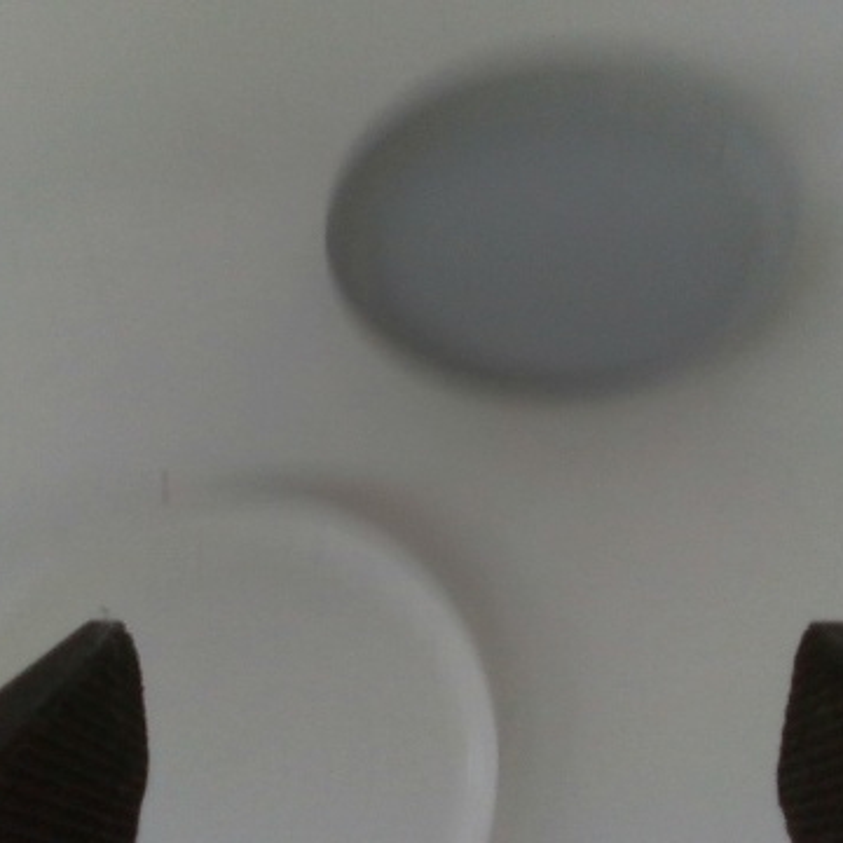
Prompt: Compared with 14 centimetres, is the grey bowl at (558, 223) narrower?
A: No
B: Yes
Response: A

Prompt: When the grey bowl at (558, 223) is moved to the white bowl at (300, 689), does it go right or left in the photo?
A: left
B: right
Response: A

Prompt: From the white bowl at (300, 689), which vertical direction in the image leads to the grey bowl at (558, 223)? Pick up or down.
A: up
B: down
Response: A

